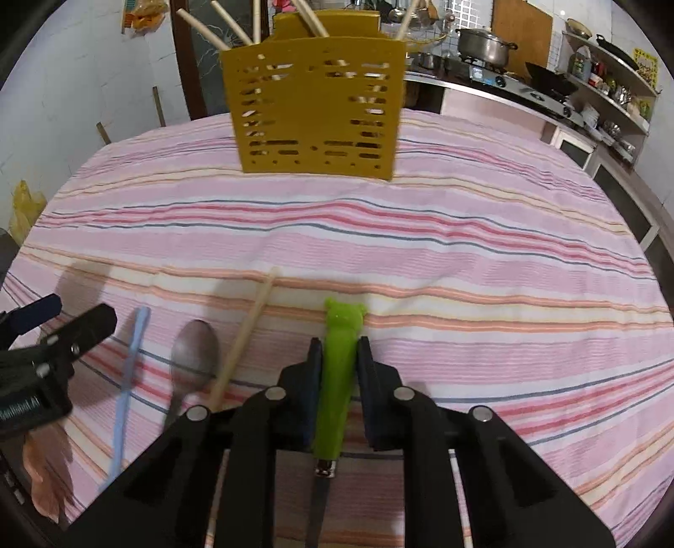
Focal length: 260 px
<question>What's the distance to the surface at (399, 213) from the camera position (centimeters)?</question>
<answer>The camera is 19 centimeters from the surface at (399, 213).</answer>
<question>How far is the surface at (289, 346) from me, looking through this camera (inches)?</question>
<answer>Maybe 5 inches.</answer>
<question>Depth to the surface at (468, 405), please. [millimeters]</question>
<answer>108 millimeters from the camera.</answer>
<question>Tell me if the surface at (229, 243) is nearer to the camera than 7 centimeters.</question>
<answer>No</answer>
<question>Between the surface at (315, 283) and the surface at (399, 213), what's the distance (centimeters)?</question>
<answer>I'd say 9 centimeters.</answer>
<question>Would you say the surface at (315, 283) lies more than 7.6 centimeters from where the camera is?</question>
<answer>Yes</answer>
